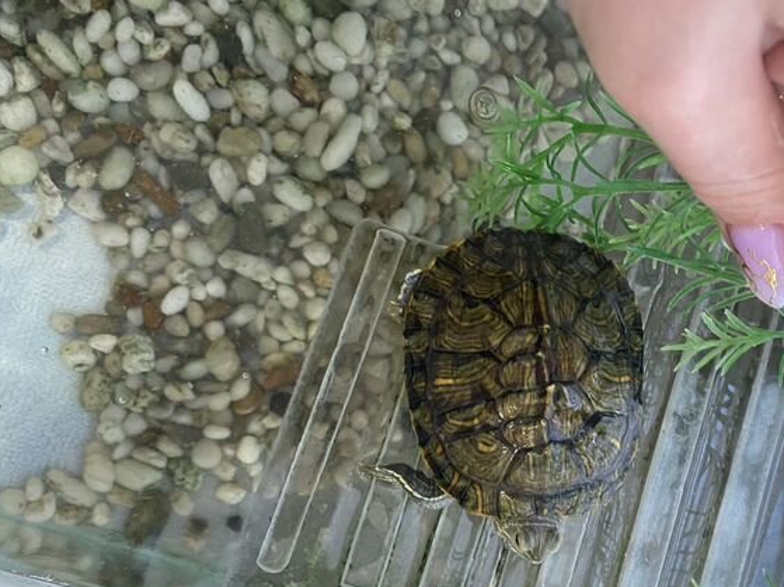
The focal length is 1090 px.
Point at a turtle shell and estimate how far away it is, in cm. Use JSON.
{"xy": [522, 371], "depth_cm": 27.7}
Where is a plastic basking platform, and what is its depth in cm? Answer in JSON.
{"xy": [459, 568], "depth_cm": 31.4}
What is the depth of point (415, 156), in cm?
32.5
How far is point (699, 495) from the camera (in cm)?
32.0
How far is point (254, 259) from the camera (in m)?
0.32
